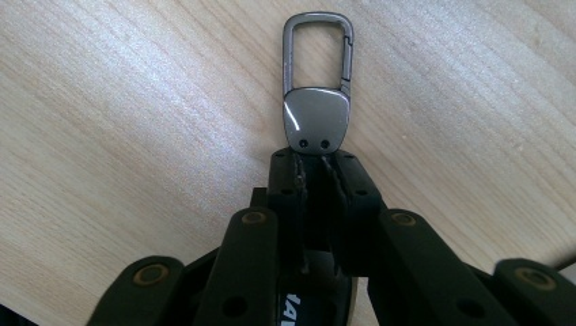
(1) Judging from the image, how far is point [535, 103] from the metal carabiner keychain at pixel [315, 102], in mm?
Solution: ~78 mm.
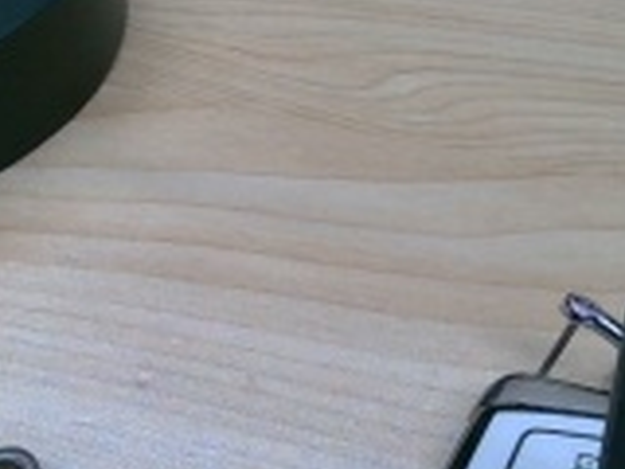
(2) Judging from the image, how far is point [52, 209] from point [392, 228], in mm?
Solution: ~72 mm.
